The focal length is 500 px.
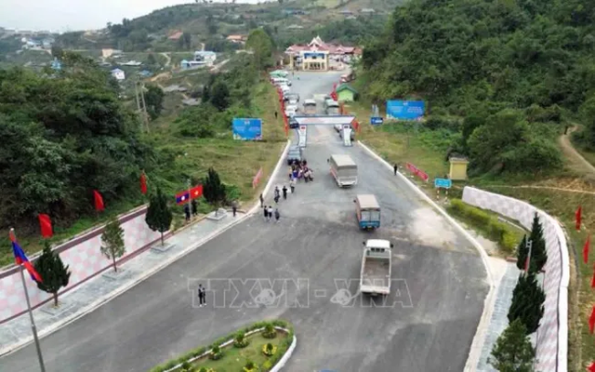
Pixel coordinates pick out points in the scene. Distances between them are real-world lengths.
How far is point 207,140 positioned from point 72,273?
92.7 feet

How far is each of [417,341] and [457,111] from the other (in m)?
42.3

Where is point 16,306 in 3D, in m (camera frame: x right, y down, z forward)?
(-11.56, 4.95, 20.53)

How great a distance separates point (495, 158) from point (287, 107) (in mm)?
31640

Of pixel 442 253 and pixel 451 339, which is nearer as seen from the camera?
pixel 451 339

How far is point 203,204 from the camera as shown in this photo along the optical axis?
106ft

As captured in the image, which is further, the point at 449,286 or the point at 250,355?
the point at 449,286

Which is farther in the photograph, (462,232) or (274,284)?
(462,232)

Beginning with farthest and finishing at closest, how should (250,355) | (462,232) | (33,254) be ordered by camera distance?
1. (462,232)
2. (33,254)
3. (250,355)

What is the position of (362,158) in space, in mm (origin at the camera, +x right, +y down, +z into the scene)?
(5773, -2450, 44625)

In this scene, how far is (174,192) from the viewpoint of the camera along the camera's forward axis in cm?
3272

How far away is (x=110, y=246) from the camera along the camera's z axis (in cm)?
2336

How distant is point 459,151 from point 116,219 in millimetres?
28016

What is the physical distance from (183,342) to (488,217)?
18.8 m

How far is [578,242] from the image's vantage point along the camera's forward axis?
24.4m

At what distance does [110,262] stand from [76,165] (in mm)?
5488

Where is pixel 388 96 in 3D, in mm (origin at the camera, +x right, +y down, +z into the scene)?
(11172, -11058, 61562)

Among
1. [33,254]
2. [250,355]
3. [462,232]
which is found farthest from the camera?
[462,232]

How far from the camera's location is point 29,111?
27172 millimetres

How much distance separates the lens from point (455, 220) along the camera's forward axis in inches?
1206

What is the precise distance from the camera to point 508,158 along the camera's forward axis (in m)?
33.9

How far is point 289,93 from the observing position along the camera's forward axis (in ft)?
244

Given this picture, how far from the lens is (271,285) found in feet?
76.6
